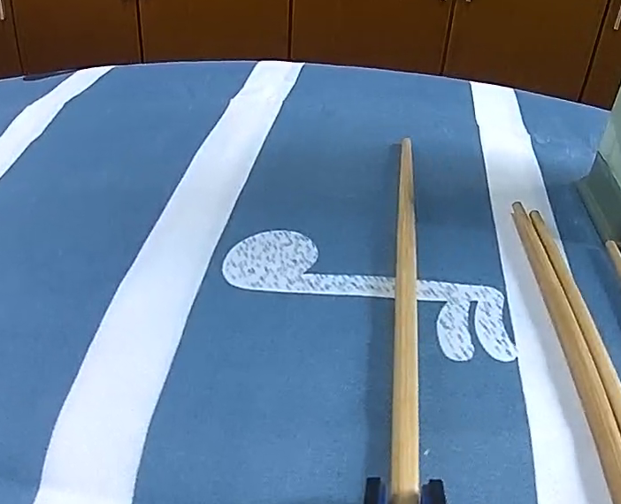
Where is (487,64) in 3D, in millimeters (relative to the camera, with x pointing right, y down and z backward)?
(423, -491, -1275)

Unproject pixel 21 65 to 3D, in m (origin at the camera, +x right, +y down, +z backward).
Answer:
(-0.823, -0.559, -1.323)

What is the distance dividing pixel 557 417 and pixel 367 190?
0.122 metres

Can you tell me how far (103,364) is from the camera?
0.154 metres

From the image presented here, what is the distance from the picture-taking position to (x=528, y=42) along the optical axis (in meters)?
1.220

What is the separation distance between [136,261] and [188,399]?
0.216 feet

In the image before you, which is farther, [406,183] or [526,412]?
[406,183]

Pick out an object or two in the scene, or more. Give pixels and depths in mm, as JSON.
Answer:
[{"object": "blue-and-white striped cloth", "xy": [49, 408], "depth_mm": 142}]

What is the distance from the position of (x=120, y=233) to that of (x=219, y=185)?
47 mm

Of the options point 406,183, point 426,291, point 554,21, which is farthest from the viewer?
point 554,21

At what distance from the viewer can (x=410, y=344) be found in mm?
155

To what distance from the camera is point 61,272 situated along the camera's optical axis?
0.613ft

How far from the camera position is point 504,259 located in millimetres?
194

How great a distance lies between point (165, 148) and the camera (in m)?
0.253

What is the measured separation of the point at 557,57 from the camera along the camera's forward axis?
1229 mm

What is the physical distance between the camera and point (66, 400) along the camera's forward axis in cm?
14.4

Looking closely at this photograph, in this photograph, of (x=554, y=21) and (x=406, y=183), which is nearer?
(x=406, y=183)

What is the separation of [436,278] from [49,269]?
142 mm
